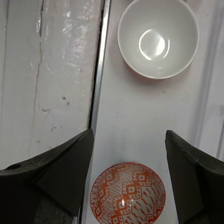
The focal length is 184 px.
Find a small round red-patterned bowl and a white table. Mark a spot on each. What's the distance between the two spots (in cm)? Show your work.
Small round red-patterned bowl: pixel (127, 193), depth ≈ 32.5 cm
White table: pixel (136, 112), depth ≈ 31.9 cm
Gap in the image plane ≈ 14.6 cm
Depth gap = 32.5 - 31.9 = 0.6 cm
Straight-line distance = √(gap in the image plane² + depth gap²) = √(14.6² + 0.6²) = 14.6 cm
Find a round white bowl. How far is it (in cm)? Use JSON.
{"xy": [158, 37], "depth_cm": 30.6}
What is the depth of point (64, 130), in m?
0.31
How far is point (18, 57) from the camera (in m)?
0.29
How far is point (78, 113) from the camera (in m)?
0.31
